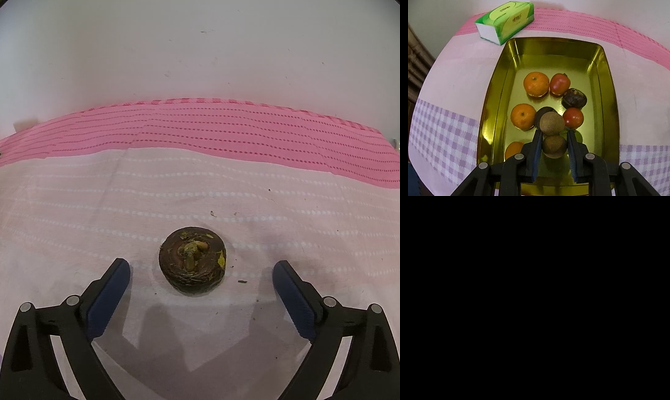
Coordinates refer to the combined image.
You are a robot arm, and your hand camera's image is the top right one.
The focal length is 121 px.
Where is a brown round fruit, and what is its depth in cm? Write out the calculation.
Pixel: (552, 123)
Edge pixels: (539, 123), (564, 123)
Apparent span = 564 - 539 = 25 px
Real span ≈ 2.6 cm
Distance from the camera = focal length · real span / apparent span = 121 · 2.6 / 25 = 12.6 cm
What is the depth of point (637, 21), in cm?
27.9
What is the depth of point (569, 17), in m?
0.301
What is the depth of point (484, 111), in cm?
13.6
